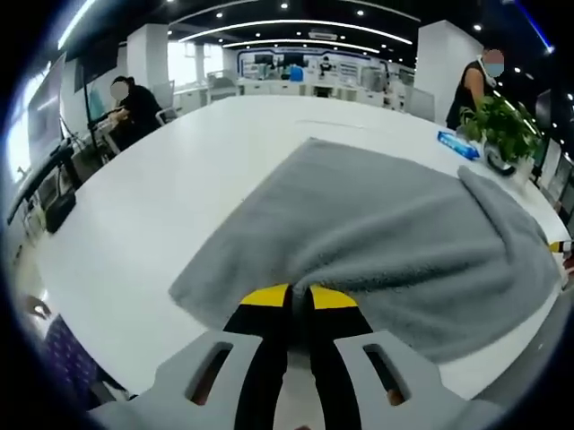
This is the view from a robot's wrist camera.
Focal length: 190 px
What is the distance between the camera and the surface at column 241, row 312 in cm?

About 7.9 cm

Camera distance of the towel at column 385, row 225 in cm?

About 15.7 cm

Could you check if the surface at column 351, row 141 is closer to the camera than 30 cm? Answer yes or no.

No

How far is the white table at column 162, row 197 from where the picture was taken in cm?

About 19.7 cm

